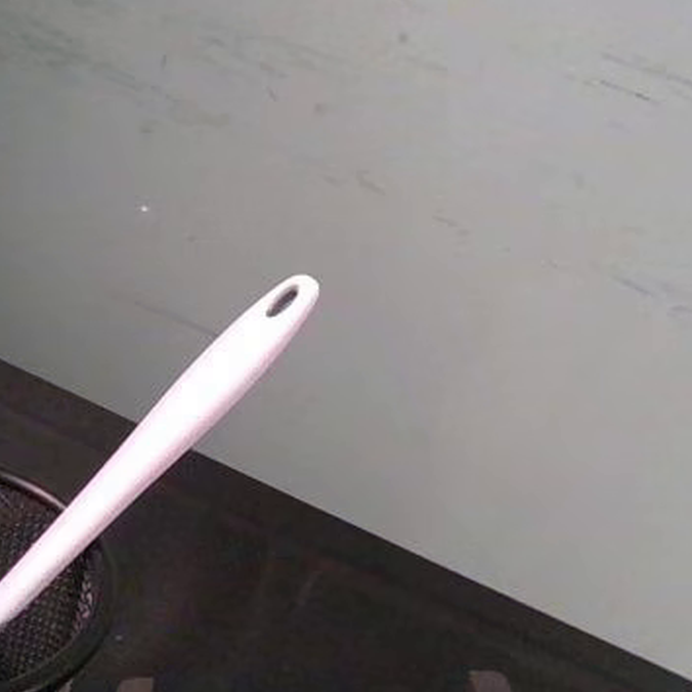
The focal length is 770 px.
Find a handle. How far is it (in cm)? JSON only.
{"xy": [245, 350], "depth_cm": 18.9}
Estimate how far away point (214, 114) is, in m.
0.680
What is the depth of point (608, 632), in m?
0.748
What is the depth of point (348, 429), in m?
0.749
